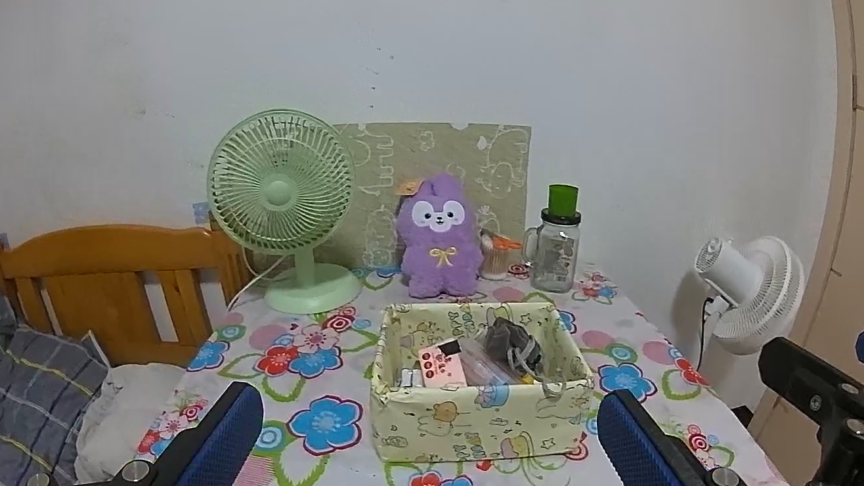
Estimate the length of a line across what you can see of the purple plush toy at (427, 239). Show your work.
True span ≈ 14.0 cm
Edge pixels: (399, 243), (478, 232)
Span in the image = √((478 − 399)² + (243 − 232)²) = 80 px
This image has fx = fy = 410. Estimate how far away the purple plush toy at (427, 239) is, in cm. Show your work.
Depth = focal length × true span ÷ span in the image = 410 × 14.0 ÷ 80 = 71.8 cm
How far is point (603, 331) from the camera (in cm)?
57.3
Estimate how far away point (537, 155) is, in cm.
74.6
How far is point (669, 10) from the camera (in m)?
0.619
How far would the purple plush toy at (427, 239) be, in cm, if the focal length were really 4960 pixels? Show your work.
Depth = focal length × true span ÷ span in the image = 4960 × 14.0 ÷ 80 = 868.0 cm
